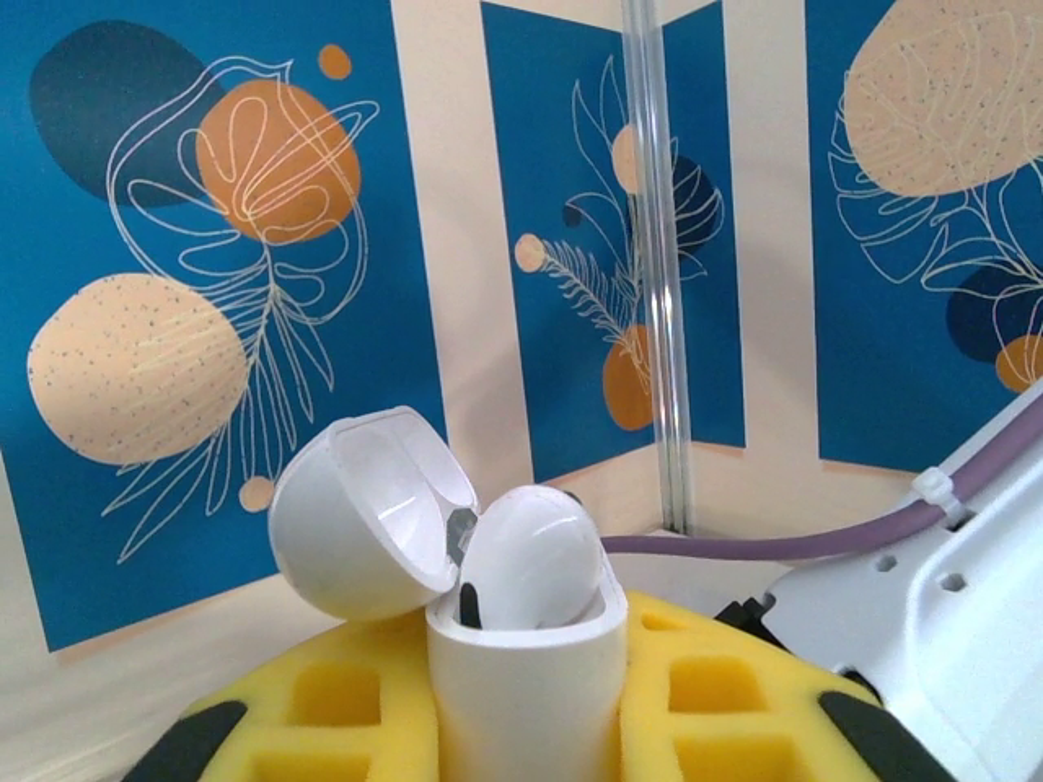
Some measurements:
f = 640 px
Reading the image from its right edge, does the lid come later than the white earbud near (530, 571)?
yes
If the white earbud near (530, 571) and the lid exchange spots in this image, where does the lid sit relative to the white earbud near (530, 571), left or right?
right
